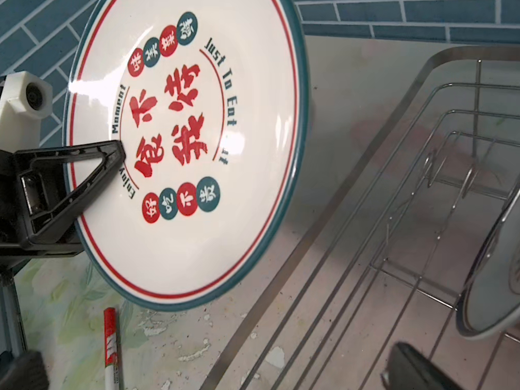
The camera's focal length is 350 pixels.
> To extend this photo's scene beyond the red marker located at [111, 371], continuing away from the gripper, should I add canvas on the right or left edge?
left
> For the red marker located at [111, 371] to come late in a sideways sweep across the picture, which side should the sweep start on, right or left?
right
